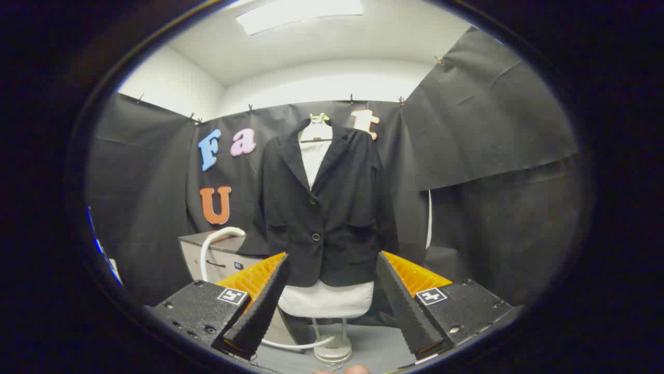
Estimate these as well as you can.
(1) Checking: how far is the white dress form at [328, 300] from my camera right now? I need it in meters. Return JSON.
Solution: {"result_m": 0.406}
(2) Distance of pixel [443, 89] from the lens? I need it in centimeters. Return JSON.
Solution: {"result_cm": 52.0}
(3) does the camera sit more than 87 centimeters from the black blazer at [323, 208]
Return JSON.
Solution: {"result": false}
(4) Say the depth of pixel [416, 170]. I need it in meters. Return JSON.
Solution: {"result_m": 0.919}
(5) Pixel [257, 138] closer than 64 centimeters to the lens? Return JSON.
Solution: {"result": false}
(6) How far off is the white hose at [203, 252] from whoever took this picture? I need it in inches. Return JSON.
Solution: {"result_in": 18.0}
